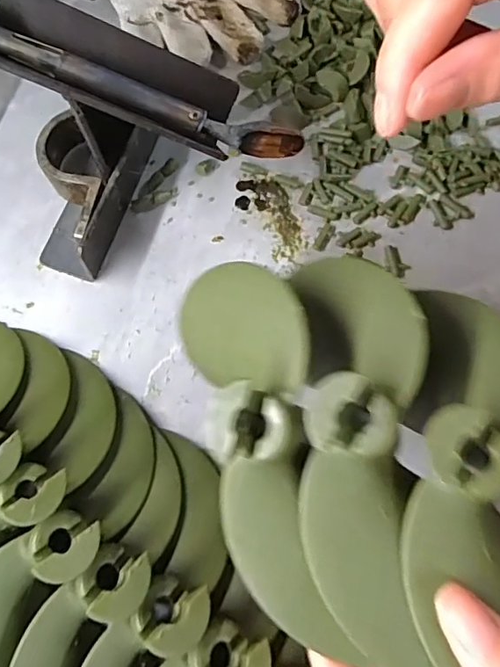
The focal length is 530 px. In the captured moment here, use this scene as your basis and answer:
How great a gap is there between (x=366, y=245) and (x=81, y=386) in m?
0.184

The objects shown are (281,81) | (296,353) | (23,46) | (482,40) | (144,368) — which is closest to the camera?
(482,40)

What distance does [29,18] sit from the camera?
231 millimetres

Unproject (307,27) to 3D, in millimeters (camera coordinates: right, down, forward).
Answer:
(43, -225, 355)

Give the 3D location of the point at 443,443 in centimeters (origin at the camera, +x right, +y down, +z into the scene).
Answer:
(6.0, 3.2, 18.9)

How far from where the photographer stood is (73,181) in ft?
0.955

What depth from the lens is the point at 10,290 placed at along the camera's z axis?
0.309 m

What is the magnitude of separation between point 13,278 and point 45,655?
186 millimetres

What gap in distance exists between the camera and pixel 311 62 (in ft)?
1.133

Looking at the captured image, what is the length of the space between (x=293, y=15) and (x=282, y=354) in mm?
288

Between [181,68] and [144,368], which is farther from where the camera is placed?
[144,368]

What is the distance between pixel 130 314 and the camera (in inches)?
12.21

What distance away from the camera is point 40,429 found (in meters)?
0.259

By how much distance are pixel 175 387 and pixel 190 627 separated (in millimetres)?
111

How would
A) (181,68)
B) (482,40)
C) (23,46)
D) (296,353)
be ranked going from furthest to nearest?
(181,68)
(23,46)
(296,353)
(482,40)

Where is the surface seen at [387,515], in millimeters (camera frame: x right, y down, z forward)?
(46, 59, 207)

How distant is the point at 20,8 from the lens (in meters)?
0.227

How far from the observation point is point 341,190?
0.331 metres

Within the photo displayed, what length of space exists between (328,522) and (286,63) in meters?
0.288

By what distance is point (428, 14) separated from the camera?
0.135 m

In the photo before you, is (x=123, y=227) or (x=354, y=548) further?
(x=123, y=227)

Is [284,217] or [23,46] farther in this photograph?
[284,217]

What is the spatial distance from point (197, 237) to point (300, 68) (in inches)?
5.72
